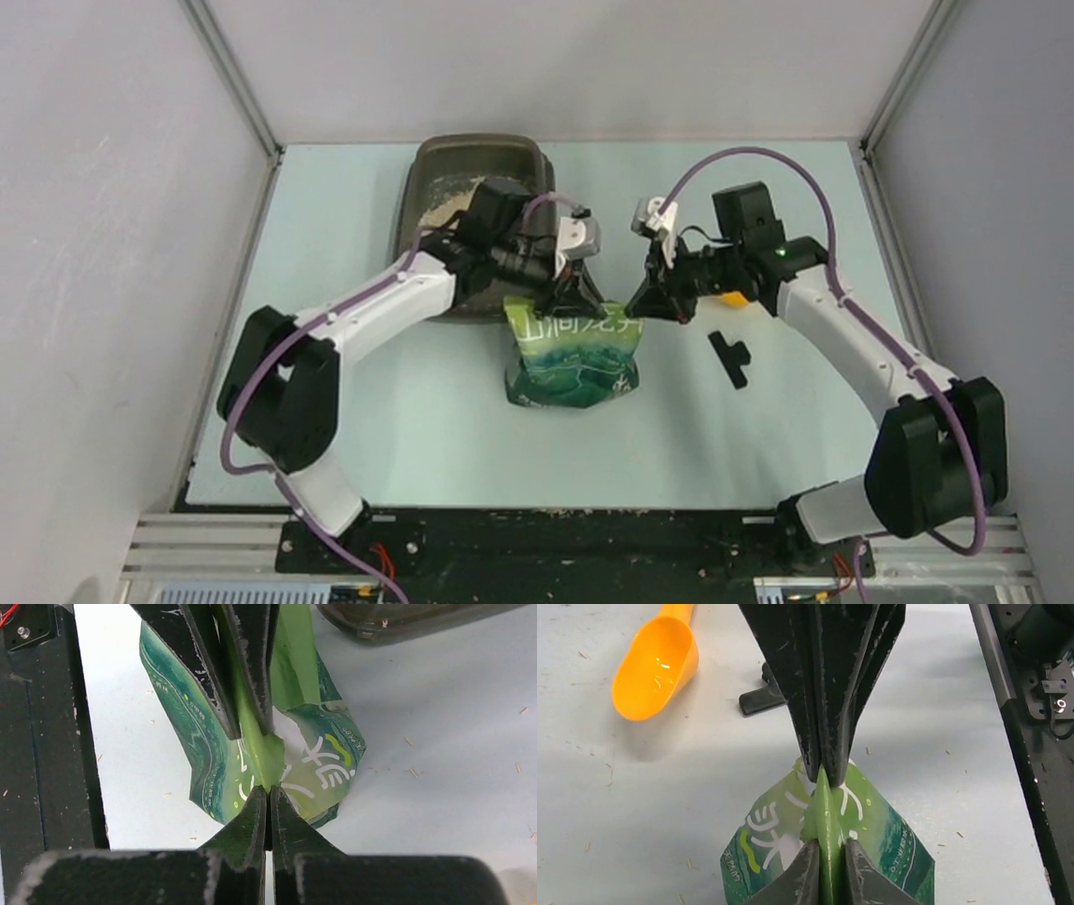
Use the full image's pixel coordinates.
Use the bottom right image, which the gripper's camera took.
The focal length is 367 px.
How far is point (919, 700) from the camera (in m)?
0.398
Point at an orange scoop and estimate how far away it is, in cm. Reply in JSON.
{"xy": [656, 659], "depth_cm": 35.9}
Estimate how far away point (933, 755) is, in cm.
37.6
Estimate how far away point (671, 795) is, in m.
0.332
